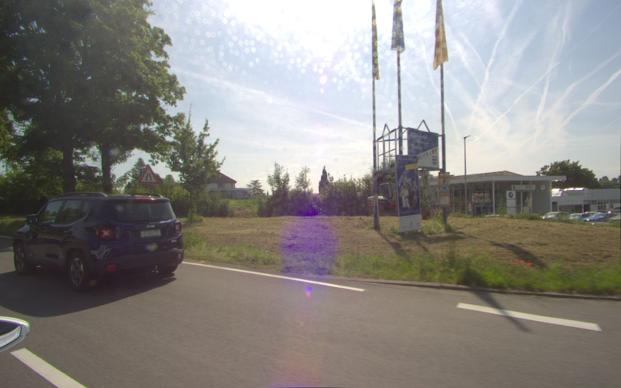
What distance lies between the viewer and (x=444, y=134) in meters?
14.9

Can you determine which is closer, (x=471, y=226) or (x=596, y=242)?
(x=596, y=242)

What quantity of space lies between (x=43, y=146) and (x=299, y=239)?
1983 centimetres

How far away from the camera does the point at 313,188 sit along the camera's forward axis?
2996 cm

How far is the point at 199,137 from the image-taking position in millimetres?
20127

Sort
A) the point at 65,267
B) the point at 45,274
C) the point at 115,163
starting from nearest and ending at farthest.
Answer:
the point at 65,267
the point at 45,274
the point at 115,163

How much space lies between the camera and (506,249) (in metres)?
8.39

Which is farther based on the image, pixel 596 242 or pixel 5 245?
pixel 5 245

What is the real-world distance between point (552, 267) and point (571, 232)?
18.9 feet

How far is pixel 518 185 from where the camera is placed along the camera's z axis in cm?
5208

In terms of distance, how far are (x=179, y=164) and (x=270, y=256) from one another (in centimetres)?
1267

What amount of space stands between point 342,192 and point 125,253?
24492mm

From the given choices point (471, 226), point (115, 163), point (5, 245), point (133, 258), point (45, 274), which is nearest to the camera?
point (133, 258)

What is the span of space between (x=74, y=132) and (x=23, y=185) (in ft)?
63.6

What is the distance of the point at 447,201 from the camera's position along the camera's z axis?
48.8ft

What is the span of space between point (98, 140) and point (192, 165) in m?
5.37

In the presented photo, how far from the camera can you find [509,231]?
12.3m

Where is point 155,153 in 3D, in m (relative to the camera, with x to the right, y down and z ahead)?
(-12.07, -3.45, 24.72)

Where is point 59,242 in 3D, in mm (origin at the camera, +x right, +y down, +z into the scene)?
(-4450, 721, 5623)

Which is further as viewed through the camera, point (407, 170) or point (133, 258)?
point (407, 170)

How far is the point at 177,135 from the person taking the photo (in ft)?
70.4

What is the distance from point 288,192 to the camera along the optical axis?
29.6 m

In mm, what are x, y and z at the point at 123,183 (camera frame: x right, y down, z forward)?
(-16441, -1420, 27855)
